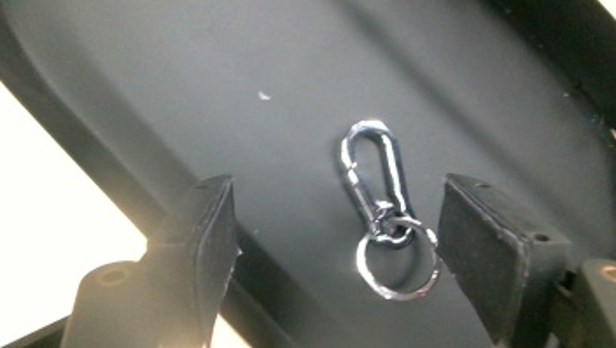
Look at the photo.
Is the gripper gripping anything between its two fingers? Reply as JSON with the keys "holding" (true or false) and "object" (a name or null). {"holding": false, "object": null}
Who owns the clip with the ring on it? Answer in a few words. Can't tell from the photo.
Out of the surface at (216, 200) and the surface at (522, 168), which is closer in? the surface at (216, 200)
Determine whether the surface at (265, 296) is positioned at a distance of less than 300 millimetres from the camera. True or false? true
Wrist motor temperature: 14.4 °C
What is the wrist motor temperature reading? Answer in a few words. 14.4 °C
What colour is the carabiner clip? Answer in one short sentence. The carabiner clip is silver.
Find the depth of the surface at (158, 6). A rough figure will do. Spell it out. one hundred forty-five millimetres
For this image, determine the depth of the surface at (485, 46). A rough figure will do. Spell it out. one hundred fifty-one millimetres
